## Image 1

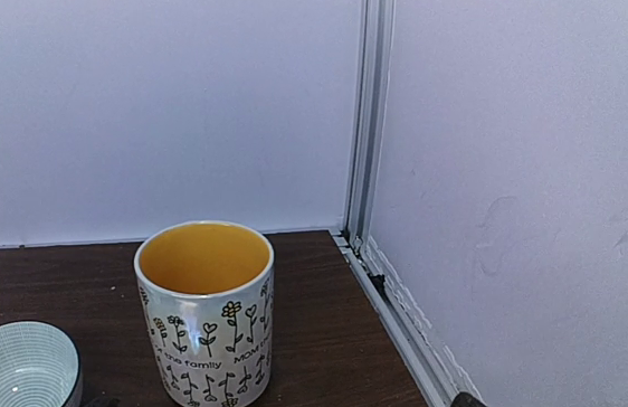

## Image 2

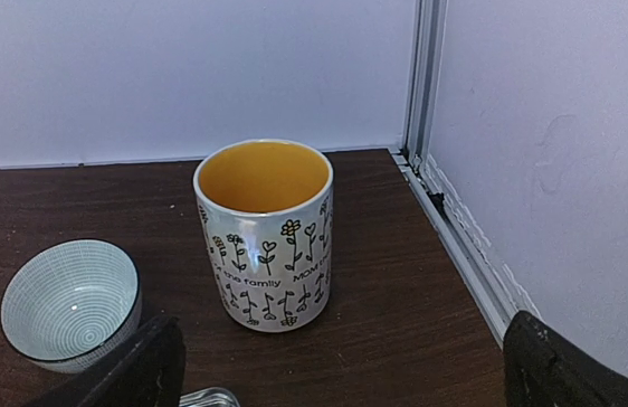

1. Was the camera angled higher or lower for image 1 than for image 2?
Higher.
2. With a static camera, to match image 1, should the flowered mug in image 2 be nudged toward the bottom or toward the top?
Toward the bottom.
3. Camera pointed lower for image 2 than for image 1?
Yes.
